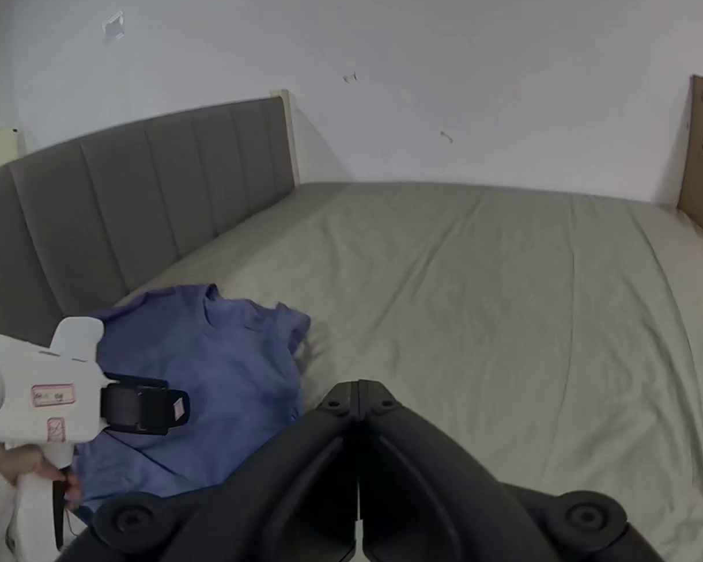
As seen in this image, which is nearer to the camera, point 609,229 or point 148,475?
point 148,475

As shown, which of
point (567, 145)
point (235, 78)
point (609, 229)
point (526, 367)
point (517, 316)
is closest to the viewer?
point (526, 367)

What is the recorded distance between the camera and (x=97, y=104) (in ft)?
4.715

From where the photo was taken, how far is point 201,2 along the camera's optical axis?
958 millimetres

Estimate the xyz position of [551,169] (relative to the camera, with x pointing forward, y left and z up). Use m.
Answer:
(0.916, -0.668, 0.361)

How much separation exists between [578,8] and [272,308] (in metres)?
1.199

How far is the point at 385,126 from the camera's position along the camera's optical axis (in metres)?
1.046

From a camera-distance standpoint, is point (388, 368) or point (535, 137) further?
point (535, 137)

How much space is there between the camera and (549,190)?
0.940 meters

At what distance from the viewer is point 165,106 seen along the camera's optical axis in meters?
1.290

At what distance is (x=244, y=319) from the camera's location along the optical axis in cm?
48.9

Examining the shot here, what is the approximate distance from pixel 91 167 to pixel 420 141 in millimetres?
968

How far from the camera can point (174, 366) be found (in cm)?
42.0

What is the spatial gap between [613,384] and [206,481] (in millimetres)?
478

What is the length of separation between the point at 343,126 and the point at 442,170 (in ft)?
1.279

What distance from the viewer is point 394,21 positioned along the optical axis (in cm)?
83.2

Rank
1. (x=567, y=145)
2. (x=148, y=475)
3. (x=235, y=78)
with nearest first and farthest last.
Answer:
(x=148, y=475) → (x=567, y=145) → (x=235, y=78)

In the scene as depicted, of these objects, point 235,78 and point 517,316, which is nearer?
point 517,316

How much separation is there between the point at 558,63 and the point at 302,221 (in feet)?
3.076

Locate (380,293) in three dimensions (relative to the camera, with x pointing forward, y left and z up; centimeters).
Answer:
(54.5, -4.7, -2.1)

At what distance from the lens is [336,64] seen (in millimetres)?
977

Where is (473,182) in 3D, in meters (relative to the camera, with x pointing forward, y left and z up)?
(1.047, -0.423, 0.335)

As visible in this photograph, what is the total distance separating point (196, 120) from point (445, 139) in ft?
2.548
